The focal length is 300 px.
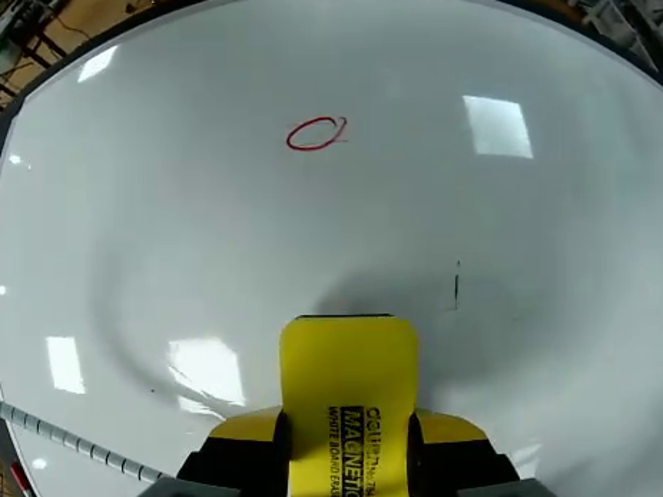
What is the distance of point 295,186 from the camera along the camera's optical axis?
0.152m

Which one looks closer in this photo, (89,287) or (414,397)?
(414,397)

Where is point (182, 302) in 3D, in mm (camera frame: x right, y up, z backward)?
(-81, -27, -147)

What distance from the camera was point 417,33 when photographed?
0.534ft

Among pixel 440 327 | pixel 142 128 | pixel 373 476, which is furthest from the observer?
pixel 142 128

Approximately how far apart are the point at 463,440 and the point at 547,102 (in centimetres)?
21.6

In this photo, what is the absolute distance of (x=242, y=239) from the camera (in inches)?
5.89

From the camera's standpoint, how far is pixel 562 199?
146 millimetres

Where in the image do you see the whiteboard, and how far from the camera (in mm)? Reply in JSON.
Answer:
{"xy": [570, 245], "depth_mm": 143}

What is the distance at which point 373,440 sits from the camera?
0.270ft

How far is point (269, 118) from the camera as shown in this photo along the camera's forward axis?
158mm

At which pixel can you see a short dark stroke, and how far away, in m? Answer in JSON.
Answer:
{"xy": [456, 288], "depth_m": 0.142}

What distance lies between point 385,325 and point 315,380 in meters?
0.028

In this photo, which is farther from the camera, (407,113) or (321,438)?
(407,113)

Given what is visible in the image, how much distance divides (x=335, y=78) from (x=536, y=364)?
204 millimetres

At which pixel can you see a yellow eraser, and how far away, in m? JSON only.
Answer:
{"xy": [347, 368], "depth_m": 0.089}

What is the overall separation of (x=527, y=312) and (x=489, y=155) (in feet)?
0.301

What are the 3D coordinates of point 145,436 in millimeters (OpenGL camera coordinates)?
(-122, -114, -138)

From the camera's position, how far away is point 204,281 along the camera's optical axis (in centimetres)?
14.8

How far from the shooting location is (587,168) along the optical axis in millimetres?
148
